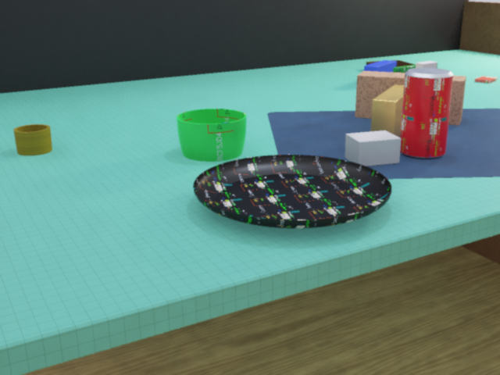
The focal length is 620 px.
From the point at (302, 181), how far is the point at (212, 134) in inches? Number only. 6.4
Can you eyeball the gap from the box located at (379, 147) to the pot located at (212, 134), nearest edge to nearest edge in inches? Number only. 5.7
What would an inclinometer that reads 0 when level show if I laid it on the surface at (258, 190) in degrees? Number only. 0
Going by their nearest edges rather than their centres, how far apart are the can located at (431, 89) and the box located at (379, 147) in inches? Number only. 0.8
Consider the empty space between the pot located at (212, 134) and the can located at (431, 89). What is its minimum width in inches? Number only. 8.9
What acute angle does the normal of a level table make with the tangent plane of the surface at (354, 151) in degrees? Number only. 0
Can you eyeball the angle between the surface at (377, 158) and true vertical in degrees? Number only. 0
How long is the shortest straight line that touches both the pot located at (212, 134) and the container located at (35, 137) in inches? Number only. 7.7
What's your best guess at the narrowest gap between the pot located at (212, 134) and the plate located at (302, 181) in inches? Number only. 2.8
